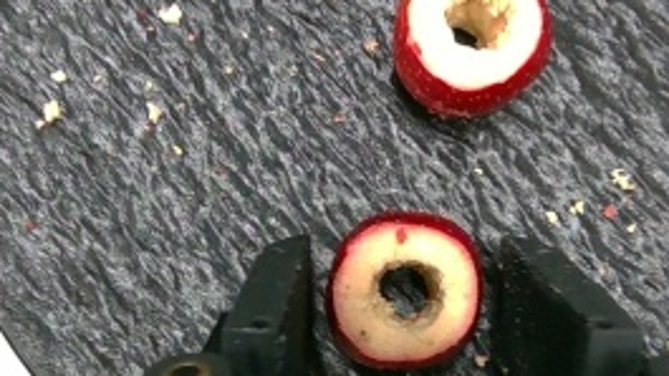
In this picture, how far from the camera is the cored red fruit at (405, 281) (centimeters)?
11.5 centimeters

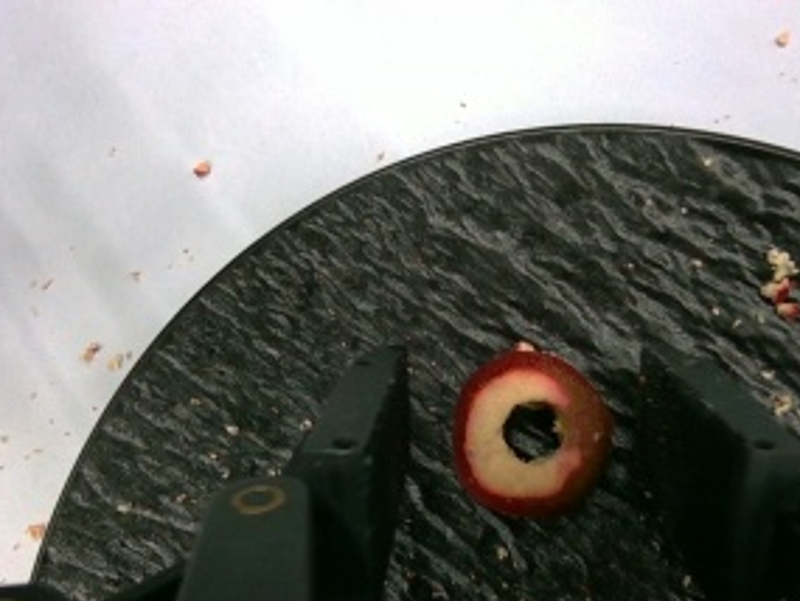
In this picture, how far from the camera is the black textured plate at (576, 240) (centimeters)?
11.9 centimeters

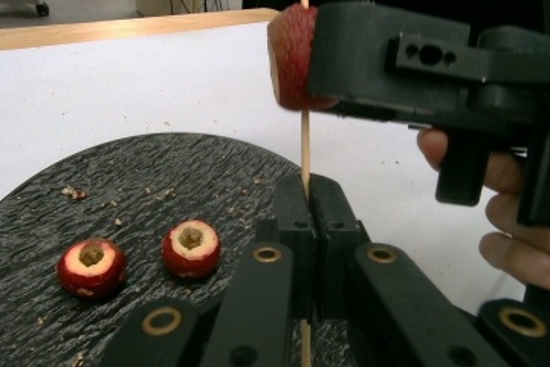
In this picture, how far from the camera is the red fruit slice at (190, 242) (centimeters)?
17.9 centimeters

